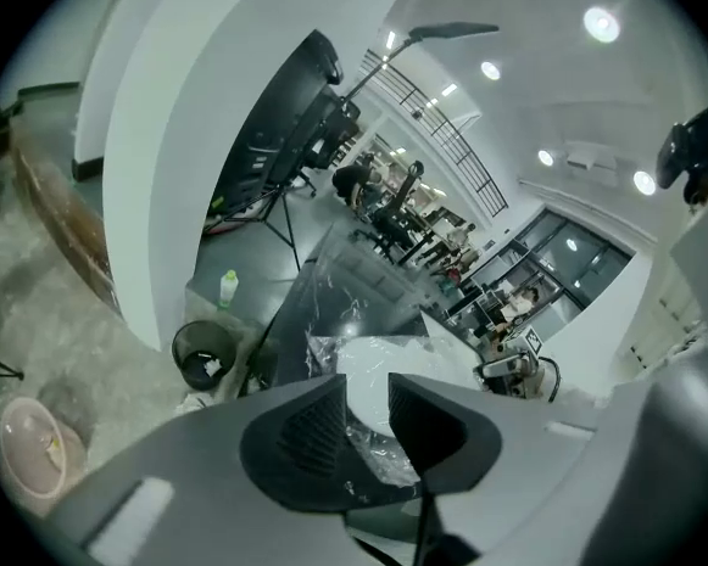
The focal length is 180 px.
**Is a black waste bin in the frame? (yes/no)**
Yes.

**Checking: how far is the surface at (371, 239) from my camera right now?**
2.35m.

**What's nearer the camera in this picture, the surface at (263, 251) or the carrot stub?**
This image doesn't seem to have a carrot stub in it.

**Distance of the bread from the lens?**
The camera can't see the bread from here.

